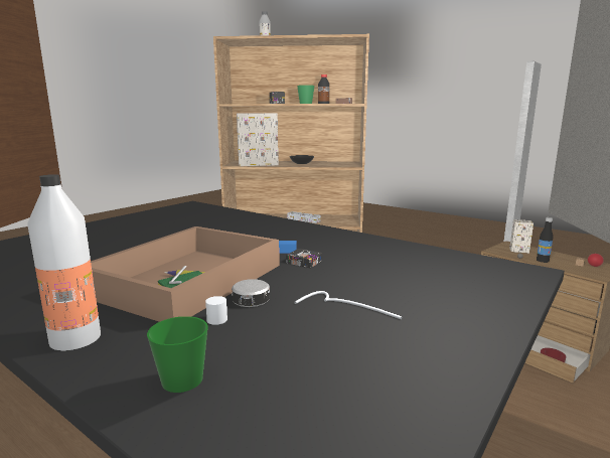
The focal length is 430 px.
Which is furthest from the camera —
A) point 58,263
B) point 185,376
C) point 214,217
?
point 214,217

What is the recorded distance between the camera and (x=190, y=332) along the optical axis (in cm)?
71.5

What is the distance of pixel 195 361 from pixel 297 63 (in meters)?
2.004

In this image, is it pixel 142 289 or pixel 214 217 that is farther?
pixel 214 217

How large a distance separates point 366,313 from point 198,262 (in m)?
0.535

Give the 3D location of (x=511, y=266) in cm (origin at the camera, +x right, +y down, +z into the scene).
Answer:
(57.3, 10.3, 119.9)

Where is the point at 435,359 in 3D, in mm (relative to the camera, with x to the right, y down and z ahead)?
(227, 228, 752)

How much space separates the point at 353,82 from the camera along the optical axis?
2337 millimetres

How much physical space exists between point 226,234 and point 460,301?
0.658 meters

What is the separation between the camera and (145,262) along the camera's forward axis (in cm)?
115.1

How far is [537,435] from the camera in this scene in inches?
66.75

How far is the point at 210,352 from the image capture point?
2.540 ft

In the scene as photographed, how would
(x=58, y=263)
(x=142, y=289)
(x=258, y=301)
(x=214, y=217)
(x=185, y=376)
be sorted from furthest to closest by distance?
(x=214, y=217), (x=258, y=301), (x=142, y=289), (x=58, y=263), (x=185, y=376)

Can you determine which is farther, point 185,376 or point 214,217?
point 214,217

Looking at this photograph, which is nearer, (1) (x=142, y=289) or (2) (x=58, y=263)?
(2) (x=58, y=263)

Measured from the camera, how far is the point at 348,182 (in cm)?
248.5

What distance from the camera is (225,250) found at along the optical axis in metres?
1.271

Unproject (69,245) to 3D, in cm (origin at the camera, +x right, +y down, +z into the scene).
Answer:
(-40.5, 2.8, 74.4)

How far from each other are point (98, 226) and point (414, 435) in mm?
1404

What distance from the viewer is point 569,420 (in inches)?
69.99

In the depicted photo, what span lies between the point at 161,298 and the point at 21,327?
28.6 cm

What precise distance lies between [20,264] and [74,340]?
1.942 ft

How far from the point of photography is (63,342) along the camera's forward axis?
777 millimetres
